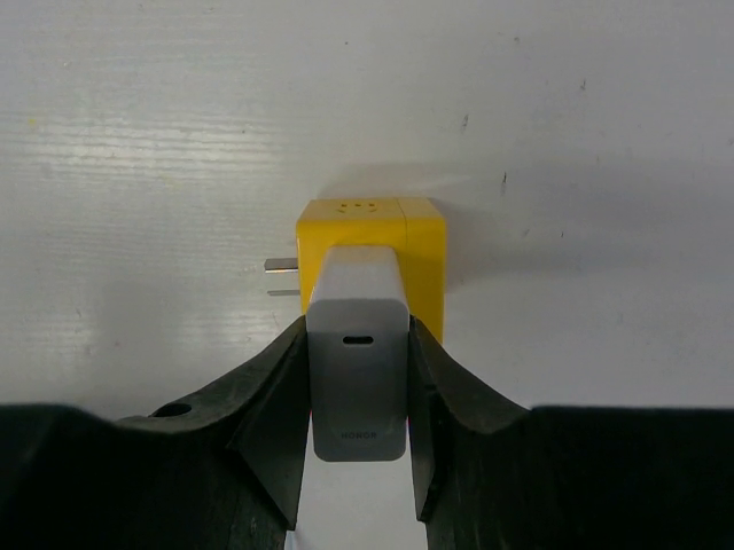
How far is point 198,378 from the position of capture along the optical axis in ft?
0.819

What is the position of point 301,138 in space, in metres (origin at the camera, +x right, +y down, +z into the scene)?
(-0.038, -0.067, 0.225)

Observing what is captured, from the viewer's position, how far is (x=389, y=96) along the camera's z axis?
22.2 centimetres

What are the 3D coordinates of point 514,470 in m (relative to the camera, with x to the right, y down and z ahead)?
(0.013, 0.019, 0.043)

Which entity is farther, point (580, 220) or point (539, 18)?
point (580, 220)

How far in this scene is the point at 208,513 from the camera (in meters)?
0.062

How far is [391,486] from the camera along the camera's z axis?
0.268 meters

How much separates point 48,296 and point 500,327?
244 millimetres

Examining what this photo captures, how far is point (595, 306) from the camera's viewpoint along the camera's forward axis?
9.81 inches

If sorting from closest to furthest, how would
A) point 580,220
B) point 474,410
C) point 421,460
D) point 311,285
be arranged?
point 474,410
point 421,460
point 311,285
point 580,220

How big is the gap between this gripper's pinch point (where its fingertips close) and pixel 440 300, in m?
0.046

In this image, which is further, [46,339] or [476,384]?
[46,339]

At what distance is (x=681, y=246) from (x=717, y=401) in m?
0.100

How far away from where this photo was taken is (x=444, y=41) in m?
0.218

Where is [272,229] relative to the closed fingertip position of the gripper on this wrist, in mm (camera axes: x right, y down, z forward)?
(-49, -41, 85)

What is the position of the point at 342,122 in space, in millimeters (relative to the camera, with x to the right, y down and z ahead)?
(-17, -75, 224)

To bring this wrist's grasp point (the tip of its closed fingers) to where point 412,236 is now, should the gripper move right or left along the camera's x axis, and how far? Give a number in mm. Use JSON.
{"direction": "right", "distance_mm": 19}

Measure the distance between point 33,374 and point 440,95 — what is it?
26.5 cm

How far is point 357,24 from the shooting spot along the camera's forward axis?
21.5 cm

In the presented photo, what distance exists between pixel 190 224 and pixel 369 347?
14.9cm

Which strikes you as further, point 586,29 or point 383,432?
point 586,29

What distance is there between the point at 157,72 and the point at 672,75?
0.840 ft

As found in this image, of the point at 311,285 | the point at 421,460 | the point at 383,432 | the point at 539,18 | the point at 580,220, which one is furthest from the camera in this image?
the point at 580,220

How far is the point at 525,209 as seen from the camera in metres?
0.237

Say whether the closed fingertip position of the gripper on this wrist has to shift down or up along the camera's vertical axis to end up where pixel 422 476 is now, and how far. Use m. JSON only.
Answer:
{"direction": "down", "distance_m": 0.026}

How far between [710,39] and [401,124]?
0.159 meters

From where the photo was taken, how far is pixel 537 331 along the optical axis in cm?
25.1
